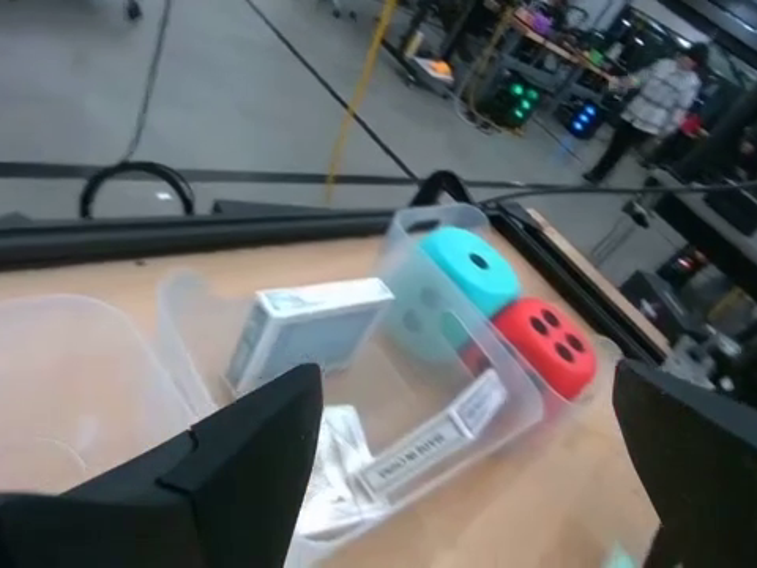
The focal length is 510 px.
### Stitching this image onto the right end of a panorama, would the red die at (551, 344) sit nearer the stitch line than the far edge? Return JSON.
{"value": "no"}

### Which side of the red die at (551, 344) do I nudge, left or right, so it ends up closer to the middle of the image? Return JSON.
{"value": "right"}

